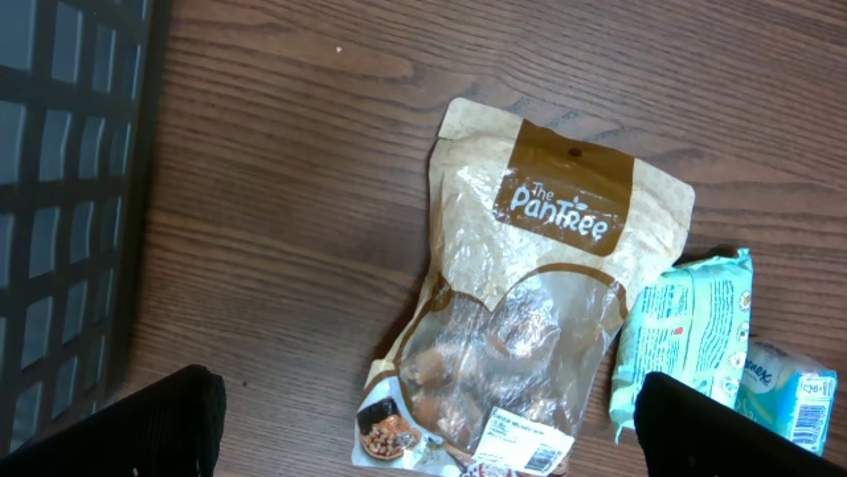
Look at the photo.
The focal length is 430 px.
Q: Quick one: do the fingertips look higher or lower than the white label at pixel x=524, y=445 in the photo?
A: In the photo, the fingertips appear higher than the white label at pixel x=524, y=445.
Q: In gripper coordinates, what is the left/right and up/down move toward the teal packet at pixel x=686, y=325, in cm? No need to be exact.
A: Aligning the claw with the teal packet at pixel x=686, y=325 in the end effector's frame takes 16 centimetres to the right and 9 centimetres down.
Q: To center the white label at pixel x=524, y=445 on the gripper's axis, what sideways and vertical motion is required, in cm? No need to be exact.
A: The gripper should go 6 centimetres to the right and 14 centimetres down.
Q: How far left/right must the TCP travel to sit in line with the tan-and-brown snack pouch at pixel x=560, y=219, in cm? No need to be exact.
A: From here, 7 centimetres to the right.
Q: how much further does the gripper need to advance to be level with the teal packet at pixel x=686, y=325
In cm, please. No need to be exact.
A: Approximately 14 centimetres.
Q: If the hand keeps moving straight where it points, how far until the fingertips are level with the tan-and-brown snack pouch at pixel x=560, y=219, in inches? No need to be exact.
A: About 6 inches.
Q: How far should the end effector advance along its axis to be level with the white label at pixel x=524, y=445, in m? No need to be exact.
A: About 0.10 metres along the axis.
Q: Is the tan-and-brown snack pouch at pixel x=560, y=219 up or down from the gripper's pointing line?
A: It's down.
